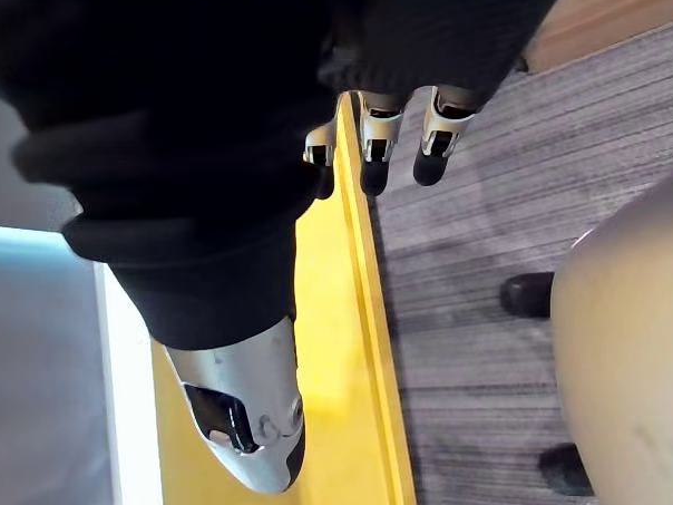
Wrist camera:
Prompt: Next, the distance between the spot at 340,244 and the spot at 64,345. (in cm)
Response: 77.4cm

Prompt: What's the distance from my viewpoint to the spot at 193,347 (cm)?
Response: 5.9cm

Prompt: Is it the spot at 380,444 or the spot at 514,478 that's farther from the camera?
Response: the spot at 514,478

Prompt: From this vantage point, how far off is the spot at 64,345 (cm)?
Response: 79.3cm

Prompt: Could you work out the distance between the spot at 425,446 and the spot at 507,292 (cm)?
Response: 31.4cm

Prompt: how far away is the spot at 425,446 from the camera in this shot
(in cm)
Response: 60.5cm

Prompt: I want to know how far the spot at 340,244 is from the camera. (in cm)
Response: 50.3cm

